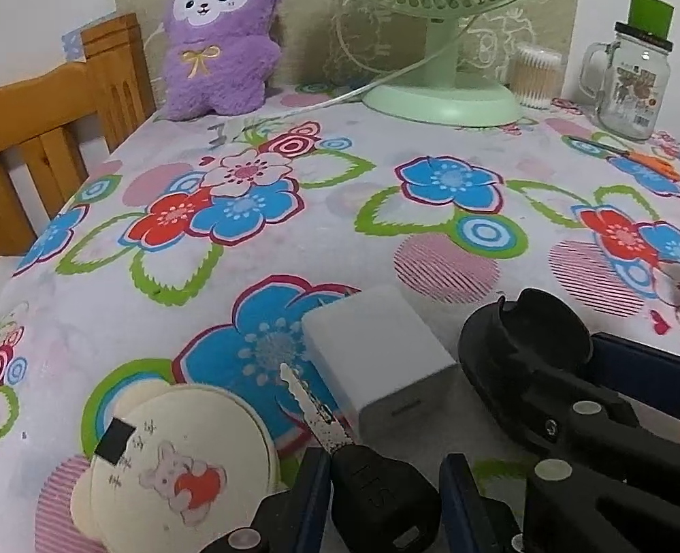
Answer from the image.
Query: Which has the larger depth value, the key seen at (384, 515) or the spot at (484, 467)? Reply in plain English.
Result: I'd go with the spot at (484, 467).
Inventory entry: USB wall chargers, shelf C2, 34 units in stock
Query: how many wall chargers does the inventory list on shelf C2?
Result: 34 units
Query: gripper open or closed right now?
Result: It's open, with the jaws apart on either side of the key's head.
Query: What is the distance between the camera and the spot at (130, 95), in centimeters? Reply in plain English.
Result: It's 46.0 cm away.
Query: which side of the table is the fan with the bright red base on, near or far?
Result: It's on the far side, but the fan's base is pale green, not red.
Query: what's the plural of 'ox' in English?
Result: The plural of 'ox' is 'oxen'.
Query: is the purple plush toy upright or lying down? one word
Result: Upright
